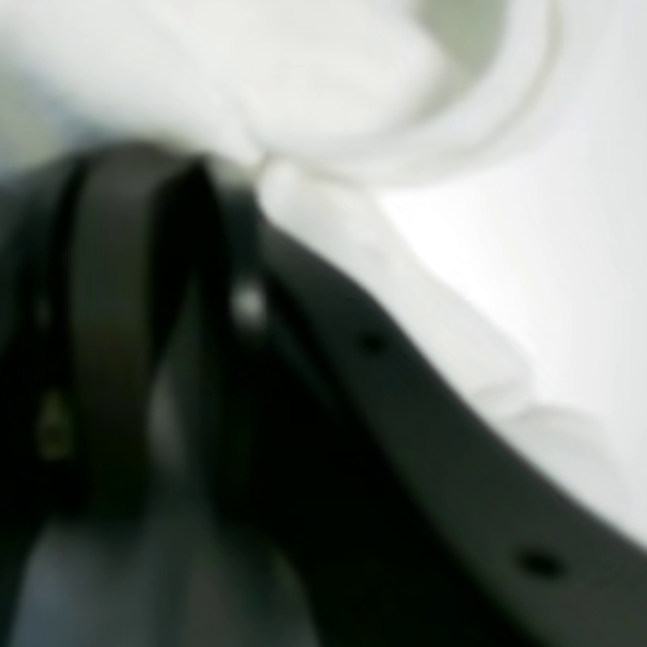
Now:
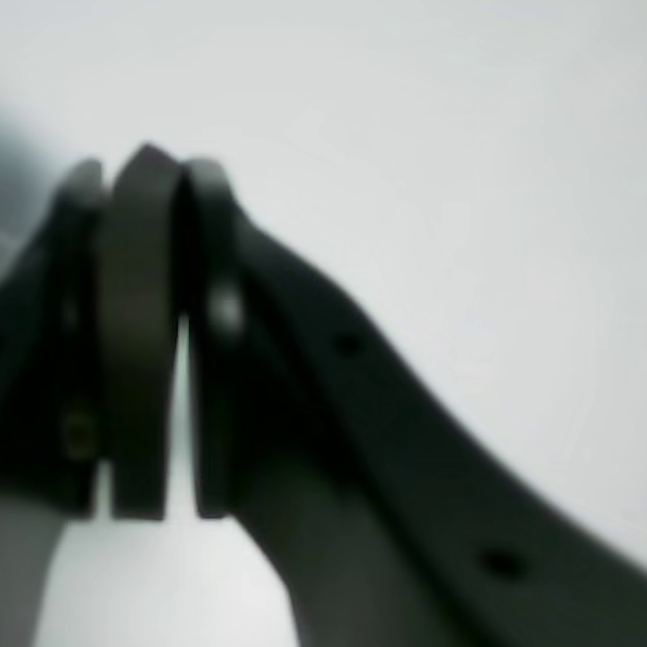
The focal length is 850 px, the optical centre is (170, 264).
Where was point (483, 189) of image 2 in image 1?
out of view
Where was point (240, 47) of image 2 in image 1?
out of view
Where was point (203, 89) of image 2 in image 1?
out of view
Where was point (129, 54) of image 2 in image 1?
out of view
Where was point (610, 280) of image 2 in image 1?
out of view
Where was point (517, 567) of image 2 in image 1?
on the gripper
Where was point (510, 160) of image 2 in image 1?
out of view
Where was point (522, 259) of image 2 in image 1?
out of view
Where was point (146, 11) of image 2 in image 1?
out of view
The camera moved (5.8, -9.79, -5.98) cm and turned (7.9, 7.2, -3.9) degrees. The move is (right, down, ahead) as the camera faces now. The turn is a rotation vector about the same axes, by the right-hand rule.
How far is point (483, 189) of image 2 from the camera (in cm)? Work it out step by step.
Match in image 1: out of view, so can't triangulate
Estimated depth ≈ 22.3 cm
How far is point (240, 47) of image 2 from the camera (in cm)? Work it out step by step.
Match in image 1: out of view, so can't triangulate
Estimated depth ≈ 21.9 cm
